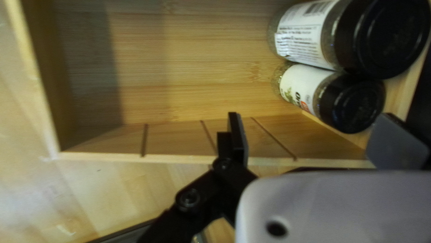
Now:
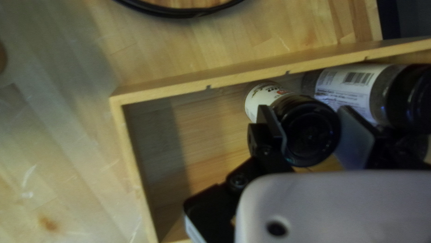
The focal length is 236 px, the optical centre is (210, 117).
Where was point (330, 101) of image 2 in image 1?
[288, 40]
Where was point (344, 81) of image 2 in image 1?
[305, 13]
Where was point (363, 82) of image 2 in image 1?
[321, 10]
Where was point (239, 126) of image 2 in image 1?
[187, 58]
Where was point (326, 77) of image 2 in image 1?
[290, 12]
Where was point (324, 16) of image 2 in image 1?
out of view
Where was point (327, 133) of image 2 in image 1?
moved
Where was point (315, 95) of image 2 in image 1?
[276, 34]
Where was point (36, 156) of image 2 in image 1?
out of view
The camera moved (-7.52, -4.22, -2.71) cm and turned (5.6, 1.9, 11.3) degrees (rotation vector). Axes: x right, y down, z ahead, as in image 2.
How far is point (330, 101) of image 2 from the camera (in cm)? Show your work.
Same point in image 1: (288, 40)
Lens distortion: small
With the camera's turn undone = (288, 40) rotated by (-5.6, -1.9, -11.3) degrees = (264, 53)
Disparity in x = 264 − 330 = -66 px
Pixels from centre = 264 − 210 = 54 px
Depth = (focal length × move right − pixels from centre × move ahead) / disparity = (236 × (-7.52) − 54 × (-2.71)) / (-66) = (-1774.72 − (-146.34)) / (-66) = -1628.38 / (-66) = 24.7 cm
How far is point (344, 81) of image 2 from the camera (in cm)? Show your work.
Same point in image 1: (305, 13)
Lens distortion: small
With the camera's turn undone = (305, 13) rotated by (-5.6, -1.9, -11.3) degrees = (274, 26)
Disparity in x = 274 − 344 = -70 px
Pixels from centre = 274 − 210 = 64 px
Depth = (focal length × move right − pixels from centre × move ahead) / disparity = (236 × (-7.52) − 64 × (-2.71)) / (-70) = (-1774.72 − (-173.44)) / (-70) = -1601.28 / (-70) = 22.9 cm
